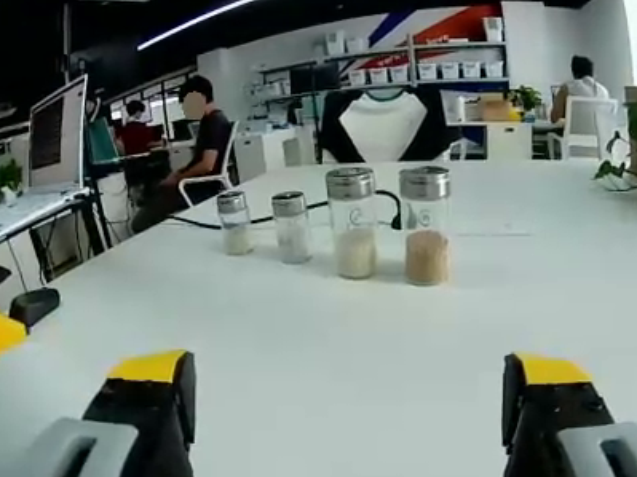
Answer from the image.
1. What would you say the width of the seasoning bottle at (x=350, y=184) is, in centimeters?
It's about 5.0 cm across.
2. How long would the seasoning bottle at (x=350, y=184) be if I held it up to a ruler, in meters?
My estimate is 0.130 m.
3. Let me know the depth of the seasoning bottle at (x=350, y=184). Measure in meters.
It's roughly 0.369 m from the lens.
